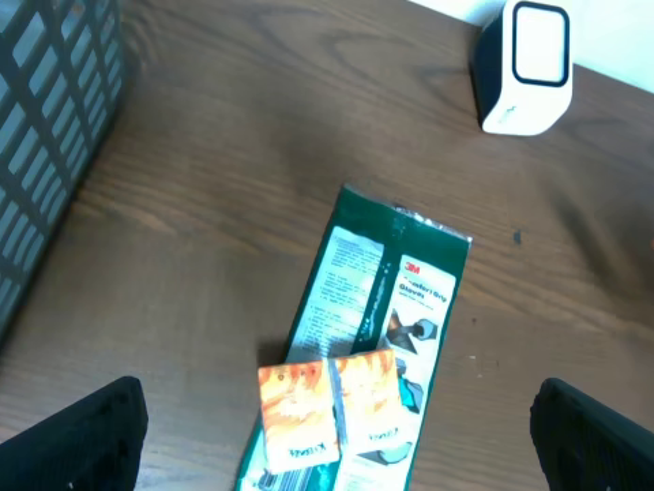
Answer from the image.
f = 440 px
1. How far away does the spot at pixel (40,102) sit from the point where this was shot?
about 24.8 centimeters
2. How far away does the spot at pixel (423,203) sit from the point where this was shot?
about 45.5 centimeters
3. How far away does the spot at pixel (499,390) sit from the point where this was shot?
about 41.6 centimeters
